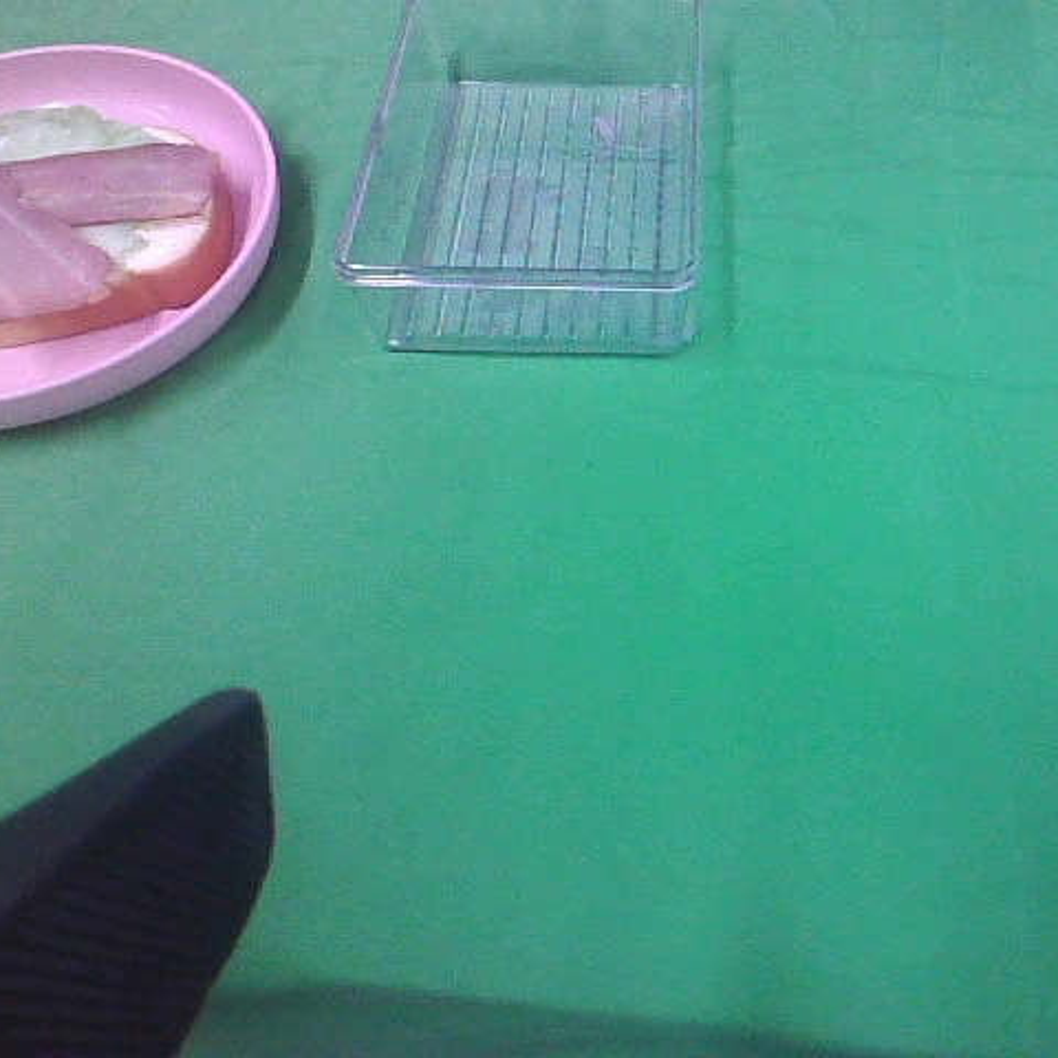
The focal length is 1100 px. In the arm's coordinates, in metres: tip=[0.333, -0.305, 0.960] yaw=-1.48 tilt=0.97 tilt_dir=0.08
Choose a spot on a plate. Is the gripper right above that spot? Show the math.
Plate: pixel (42, 380)
Spot straight below the gripper: (650, 1057)
Gap right in the image ≈ -0.229 m
Gap up in the image ≈ 0.228 m
Image right, in the arm's axes = (cos(yaw), sin(yaw)) = (cos(-1.48), sin(-1.48)) = (0.091, -0.996)
Image up, in the arm's axes = (-sin(yaw), cos(yaw)) = (0.996, 0.091)
Move = gap right × image right + gap up × image up = -0.229 × (0.091, -0.996) + 0.228 × (0.996, 0.091) = (0.206, 0.249) m
New position = tip + move = (0.333, -0.305) + (0.206, 0.249) = (0.539, -0.056) m
Length of the move = √(0.206² + 0.249²) = 0.323 m
Lined up (within 0.02 m)? 0.323 ≥ 0.02, so no
